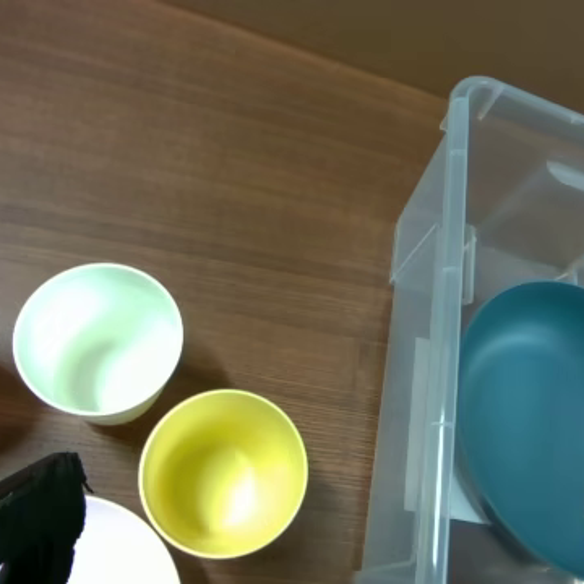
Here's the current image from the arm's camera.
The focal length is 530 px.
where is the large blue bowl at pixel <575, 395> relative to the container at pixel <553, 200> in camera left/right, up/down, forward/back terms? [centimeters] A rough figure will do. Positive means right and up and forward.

[+1, -15, -1]

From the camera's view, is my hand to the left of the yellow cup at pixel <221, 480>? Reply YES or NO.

NO

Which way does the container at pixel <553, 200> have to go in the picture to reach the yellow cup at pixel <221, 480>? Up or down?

down

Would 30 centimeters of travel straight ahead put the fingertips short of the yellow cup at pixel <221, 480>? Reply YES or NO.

NO

